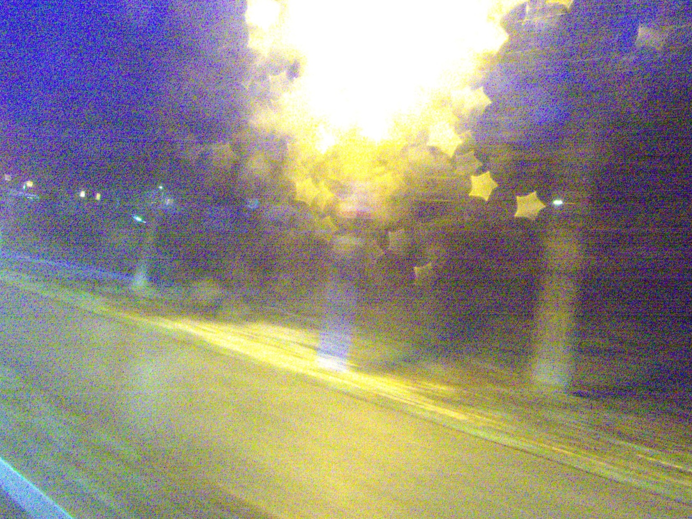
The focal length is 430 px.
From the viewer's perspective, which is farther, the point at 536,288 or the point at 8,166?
the point at 8,166

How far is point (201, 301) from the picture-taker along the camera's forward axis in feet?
48.0

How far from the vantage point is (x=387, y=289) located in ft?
42.7

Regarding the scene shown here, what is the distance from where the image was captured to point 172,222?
37.3 metres

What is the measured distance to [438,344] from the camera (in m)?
9.13

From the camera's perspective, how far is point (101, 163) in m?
12.5

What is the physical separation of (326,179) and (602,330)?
22.2ft

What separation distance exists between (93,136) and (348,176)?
373 inches

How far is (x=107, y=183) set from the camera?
1318 cm

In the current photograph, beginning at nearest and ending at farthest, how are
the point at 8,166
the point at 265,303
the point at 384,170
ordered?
the point at 384,170
the point at 265,303
the point at 8,166

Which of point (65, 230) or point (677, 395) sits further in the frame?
point (65, 230)

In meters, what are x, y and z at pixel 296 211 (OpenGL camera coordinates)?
(-3.21, 3.02, -28.17)

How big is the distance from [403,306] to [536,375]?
430 cm

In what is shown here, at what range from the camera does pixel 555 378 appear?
6503 mm

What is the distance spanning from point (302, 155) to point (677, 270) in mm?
9044

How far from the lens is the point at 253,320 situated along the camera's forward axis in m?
10.9

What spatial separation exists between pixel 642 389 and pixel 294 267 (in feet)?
48.0

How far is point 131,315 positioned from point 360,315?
5.43m

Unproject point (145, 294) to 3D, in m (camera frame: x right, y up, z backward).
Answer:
(-5.96, -1.01, -12.99)

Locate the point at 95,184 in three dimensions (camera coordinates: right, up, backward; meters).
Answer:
(-7.42, 2.13, -13.07)

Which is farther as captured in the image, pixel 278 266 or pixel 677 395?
pixel 278 266

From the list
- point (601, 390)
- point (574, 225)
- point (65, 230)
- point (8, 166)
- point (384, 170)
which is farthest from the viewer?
point (65, 230)

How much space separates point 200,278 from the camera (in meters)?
30.7
